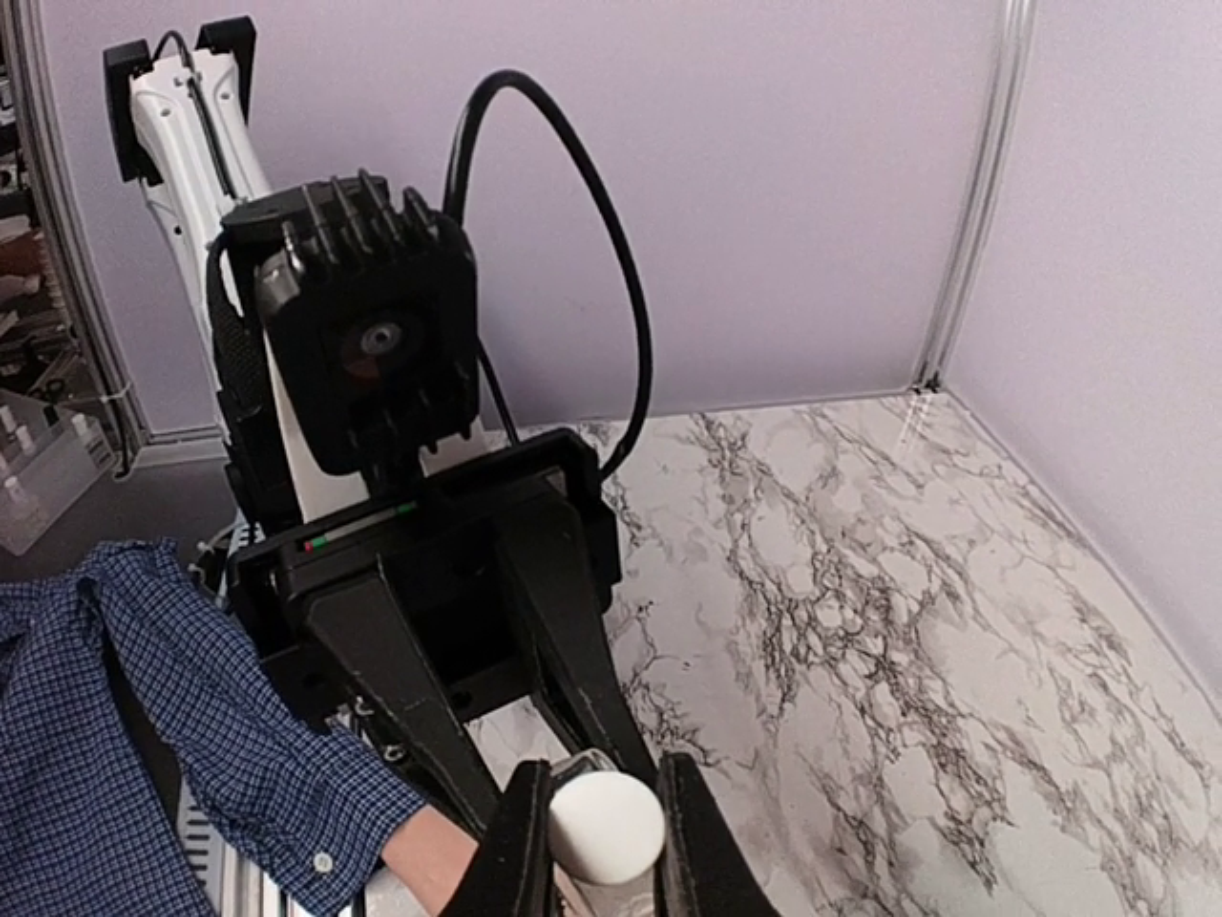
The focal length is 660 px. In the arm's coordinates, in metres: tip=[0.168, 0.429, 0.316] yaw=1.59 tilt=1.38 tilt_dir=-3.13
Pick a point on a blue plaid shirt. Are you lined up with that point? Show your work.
Blue plaid shirt: at (291, 793)
Going straight down, the gripper lands: below the image
Gap right in the image ≈ -0.175 m
Gap up in the image ≈ 0.096 m
Image right, in the arm's axes = (cos(yaw), sin(yaw)) = (cos(1.59), sin(1.59)) = (-0.019, 1.000)
Image up, in the arm's axes = (-sin(yaw), cos(yaw)) = (-1.000, -0.019)
Move = gap right × image right + gap up × image up = -0.175 × (-0.019, 1.000) + 0.096 × (-1.000, -0.019) = (-0.093, -0.177) m
Goal = tip + move = (0.168, 0.429) + (-0.093, -0.177) = (0.075, 0.252) m
Distance to move = √((-0.093)² + (-0.177)²) = 0.200 m
Lined up (within 0.02 m)? 0.200 ≥ 0.02, so no
